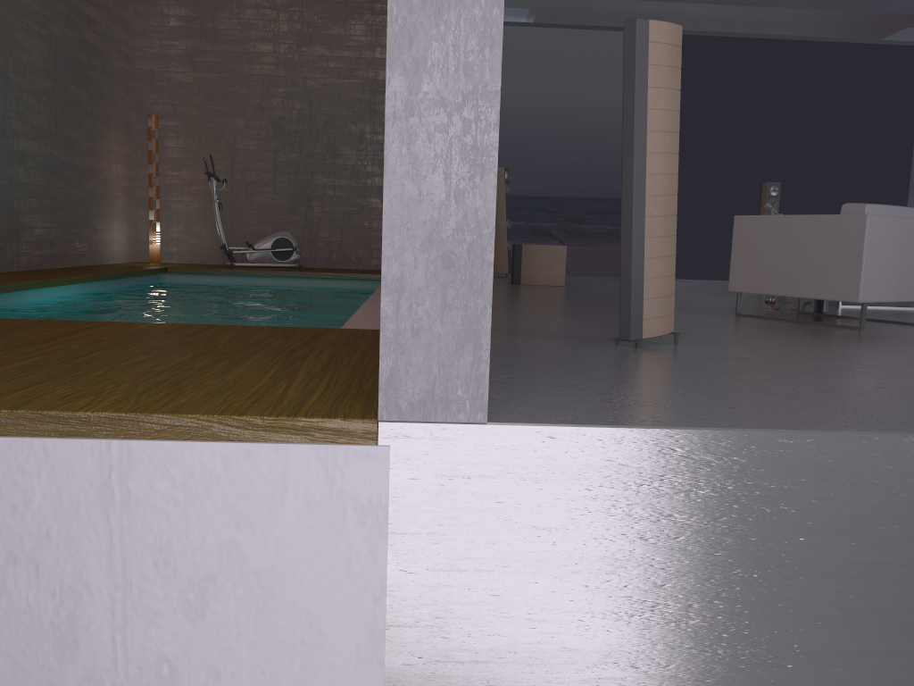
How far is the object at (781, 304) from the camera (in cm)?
652.4
